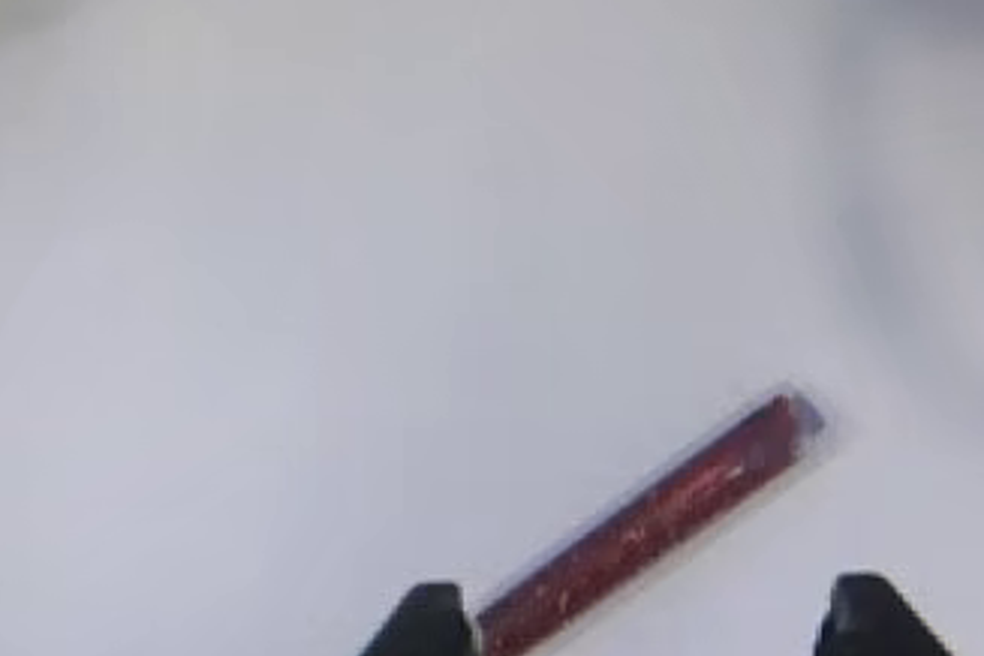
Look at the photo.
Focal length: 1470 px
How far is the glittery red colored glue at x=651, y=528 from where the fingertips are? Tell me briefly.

18.7 cm in a straight line.

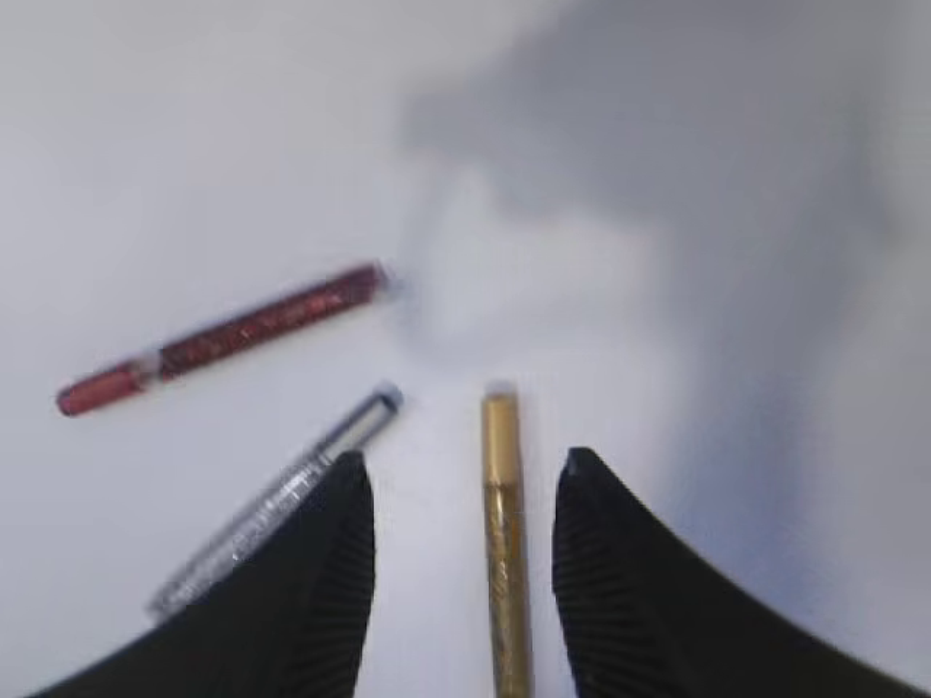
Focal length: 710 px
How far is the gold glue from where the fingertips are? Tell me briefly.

15.4 cm in a straight line.

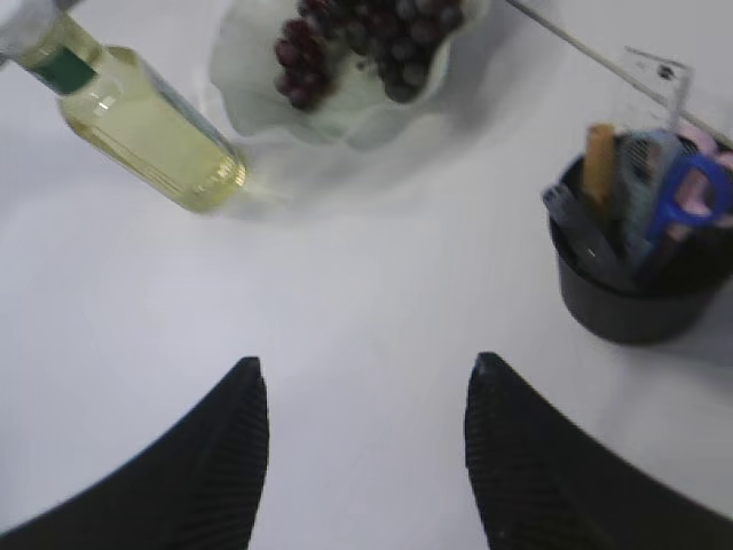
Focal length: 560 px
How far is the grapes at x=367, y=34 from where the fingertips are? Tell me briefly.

34.4 cm in a straight line.

